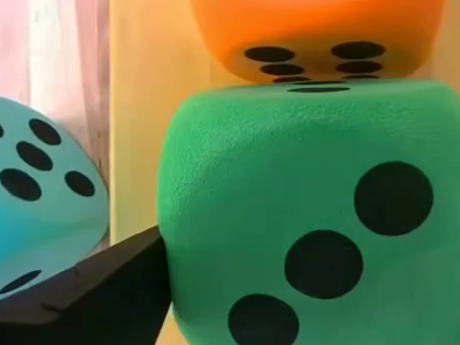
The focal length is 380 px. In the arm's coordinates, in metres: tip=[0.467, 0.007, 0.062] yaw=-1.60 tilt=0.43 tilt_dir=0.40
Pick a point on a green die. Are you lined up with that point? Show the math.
Green die: at (324, 216)
Going straight down, the gripper lands at: (321, 233)
Gap right in the image ≈ 0.004 m
Gap up in the image ≈ 0.007 m
Image right, in the arm's axes = (cos(yaw), sin(yaw)) = (cos(-1.60), sin(-1.60)) = (-0.029, -1.000)
Image up, in the arm's axes = (-sin(yaw), cos(yaw)) = (1.000, -0.029)
Move = gap right × image right + gap up × image up = 0.004 × (-0.029, -1.000) + 0.007 × (1.000, -0.029) = (0.007, -0.004) m
Goal = tip + move = (0.467, 0.007) + (0.007, -0.004) = (0.474, 0.003) m
Distance to move = √(0.007² + (-0.004)²) = 0.008 m
Lined up (within 0.02 m)? 0.008 < 0.02, so yes
